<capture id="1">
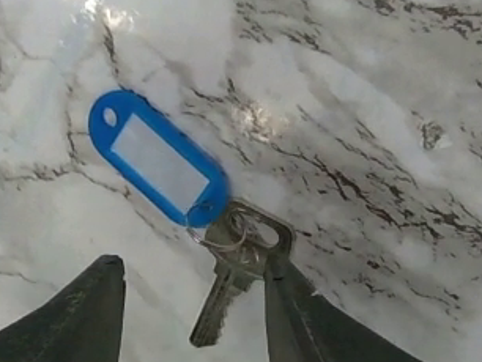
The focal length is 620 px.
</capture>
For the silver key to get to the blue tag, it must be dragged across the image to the left.
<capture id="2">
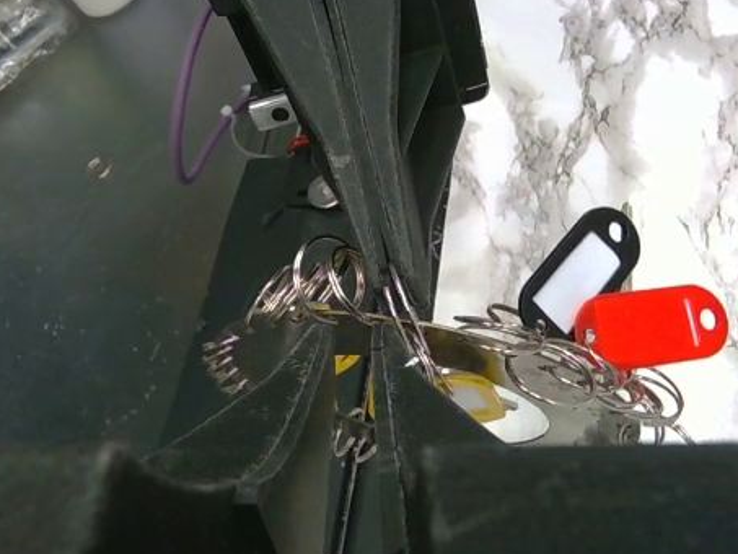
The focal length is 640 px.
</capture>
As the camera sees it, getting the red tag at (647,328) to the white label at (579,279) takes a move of 1.5 centimetres to the left, 1.3 centimetres up and 1.3 centimetres forward.
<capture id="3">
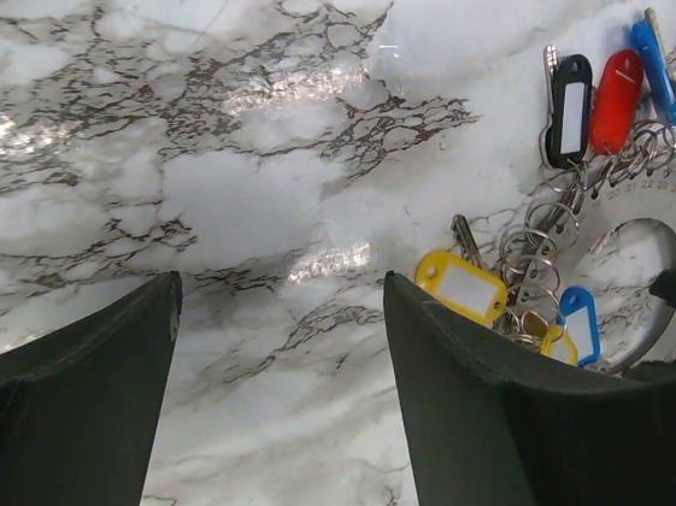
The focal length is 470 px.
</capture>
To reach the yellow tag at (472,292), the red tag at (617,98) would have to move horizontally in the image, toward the left.
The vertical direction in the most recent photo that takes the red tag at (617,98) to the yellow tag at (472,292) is down.
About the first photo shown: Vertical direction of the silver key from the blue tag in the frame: down
